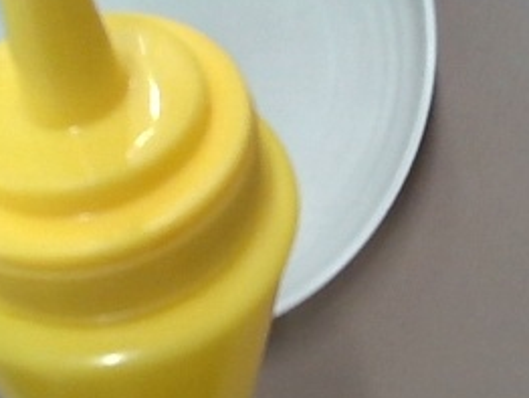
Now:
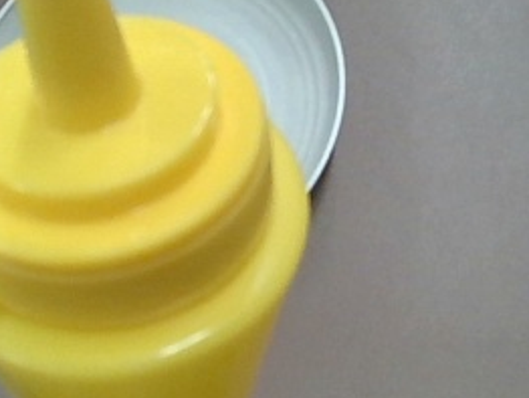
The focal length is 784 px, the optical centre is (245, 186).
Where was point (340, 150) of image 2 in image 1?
[444, 69]
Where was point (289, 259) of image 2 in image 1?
moved
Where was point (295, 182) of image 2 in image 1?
moved
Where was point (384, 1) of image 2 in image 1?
out of view
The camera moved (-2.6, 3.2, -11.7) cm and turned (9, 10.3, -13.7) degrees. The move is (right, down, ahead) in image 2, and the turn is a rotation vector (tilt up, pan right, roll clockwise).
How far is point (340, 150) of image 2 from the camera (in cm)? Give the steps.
Same point in image 1: (444, 69)
Lens distortion: small
With the camera's turn undone = (444, 69) rotated by (-9, -10.3, 13.7) degrees = (306, 226)
Parallax in y = 226 − 150 = 76 px
Pixels from centre = 226 − 186 = 40 px
Depth = (focal length × move down − pixels from centre × move ahead) ÷ parallax = (784 × 3.2 − 40 × (-11.7)) ÷ 76 = (2508.8 − (-468)) ÷ 76 = 2976.8 ÷ 76 = 39.2 cm
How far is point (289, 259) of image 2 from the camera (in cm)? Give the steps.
Same point in image 1: it moved, so can't triangulate
Estimated depth ≈ 9.3 cm
